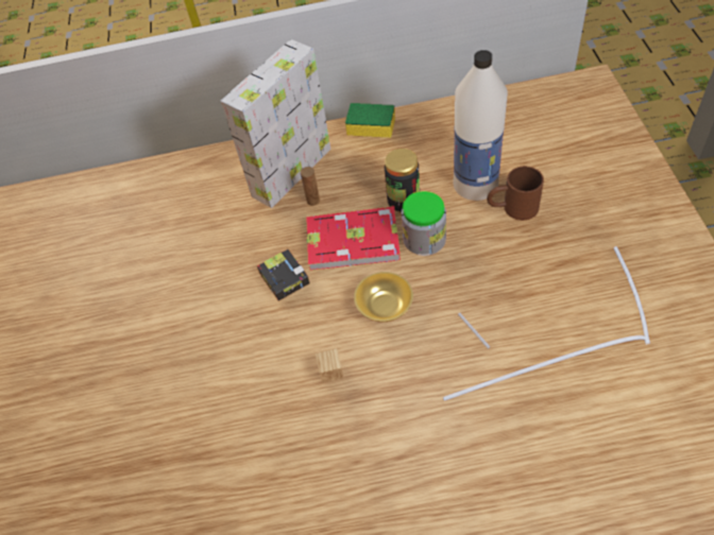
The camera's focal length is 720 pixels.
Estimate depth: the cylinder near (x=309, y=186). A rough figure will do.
1.4 m
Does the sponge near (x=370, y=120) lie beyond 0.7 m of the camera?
yes
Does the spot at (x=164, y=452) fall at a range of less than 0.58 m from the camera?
no
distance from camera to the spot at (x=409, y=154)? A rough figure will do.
1.3 m
